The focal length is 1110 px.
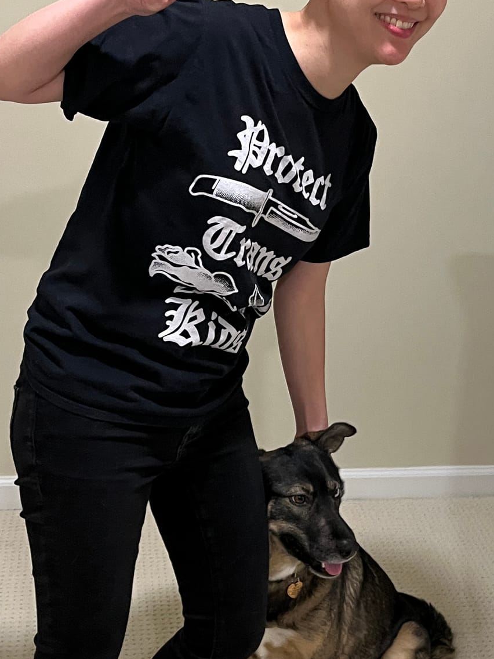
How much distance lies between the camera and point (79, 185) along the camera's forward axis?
8.25 ft

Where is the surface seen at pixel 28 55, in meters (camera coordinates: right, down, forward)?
(-0.23, -0.28, 1.17)

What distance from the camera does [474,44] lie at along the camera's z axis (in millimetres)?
2544

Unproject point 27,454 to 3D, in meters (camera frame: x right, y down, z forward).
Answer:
(-0.27, 0.15, 1.37)

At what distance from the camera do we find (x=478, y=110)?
2598 mm

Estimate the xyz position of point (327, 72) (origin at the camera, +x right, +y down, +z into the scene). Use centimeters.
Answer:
(10, -31, 135)

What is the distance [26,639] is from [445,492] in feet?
3.93

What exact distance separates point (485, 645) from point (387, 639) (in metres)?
0.43

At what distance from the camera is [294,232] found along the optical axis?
4.57 ft

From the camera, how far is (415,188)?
8.64 ft

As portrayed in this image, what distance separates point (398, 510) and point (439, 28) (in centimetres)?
120

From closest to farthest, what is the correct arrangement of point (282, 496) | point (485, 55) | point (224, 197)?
point (224, 197), point (282, 496), point (485, 55)

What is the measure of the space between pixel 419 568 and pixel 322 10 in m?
1.59

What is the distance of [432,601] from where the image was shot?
8.05 feet

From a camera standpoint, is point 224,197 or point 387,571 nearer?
point 224,197

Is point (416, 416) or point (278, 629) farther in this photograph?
point (416, 416)

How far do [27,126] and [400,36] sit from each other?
4.39ft

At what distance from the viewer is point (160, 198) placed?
129cm

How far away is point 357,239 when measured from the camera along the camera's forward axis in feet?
5.18

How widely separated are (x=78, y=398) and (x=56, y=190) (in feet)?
4.21

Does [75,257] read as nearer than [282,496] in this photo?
Yes

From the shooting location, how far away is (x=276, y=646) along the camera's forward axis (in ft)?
5.84

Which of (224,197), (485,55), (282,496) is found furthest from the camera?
(485,55)
